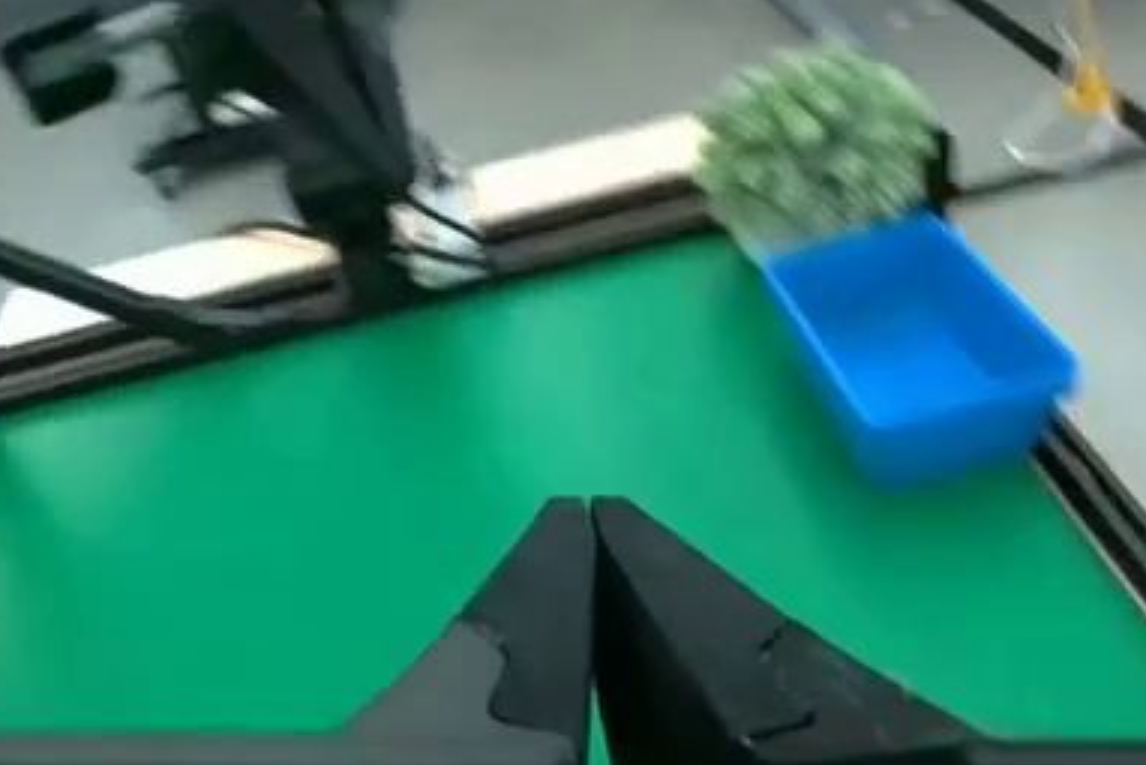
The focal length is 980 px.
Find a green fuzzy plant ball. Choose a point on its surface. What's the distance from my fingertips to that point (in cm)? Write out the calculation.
Where the fingertips would meet: pixel (585, 537), depth ≈ 10.9 cm
Green fuzzy plant ball: pixel (817, 139), depth ≈ 60.4 cm
Ahead = object depth - fingertip depth = 60.4 - 10.9 = 49.5 cm
Right of the fingertips ≈ 19.2 cm
Down from the fingertips ≈ -16.2 cm
Distance = √(ahead² + right² + down²) = √(49.5² + 19.2² + (-16.2)²) = 55.5 cm
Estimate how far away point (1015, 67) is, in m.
2.410
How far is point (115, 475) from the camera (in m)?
0.691
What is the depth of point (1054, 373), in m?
0.497
